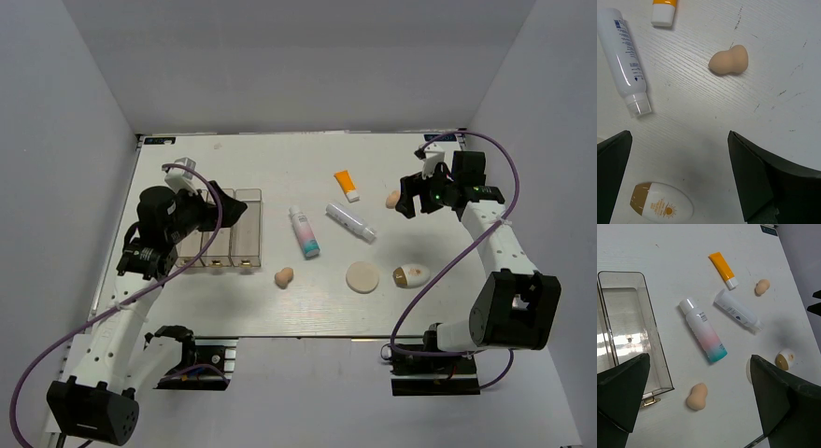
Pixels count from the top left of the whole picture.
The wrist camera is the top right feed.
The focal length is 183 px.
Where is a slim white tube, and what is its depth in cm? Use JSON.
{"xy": [622, 61], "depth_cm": 25.9}
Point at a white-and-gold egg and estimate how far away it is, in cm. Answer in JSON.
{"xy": [661, 207], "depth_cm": 28.1}
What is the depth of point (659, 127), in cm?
29.9
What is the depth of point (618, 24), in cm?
26.2
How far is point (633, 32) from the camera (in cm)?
29.6
